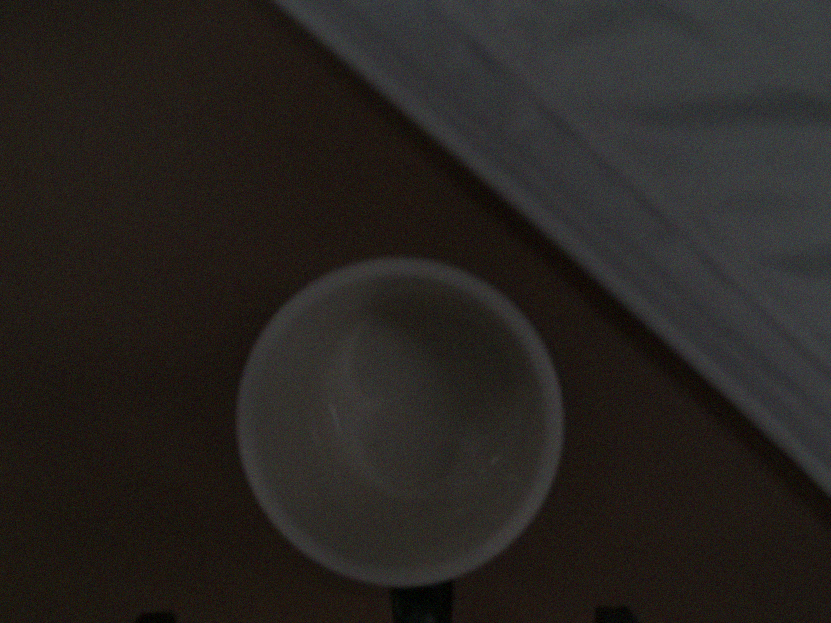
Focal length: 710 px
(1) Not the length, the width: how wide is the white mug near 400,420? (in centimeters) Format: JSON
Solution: {"value_cm": 11}
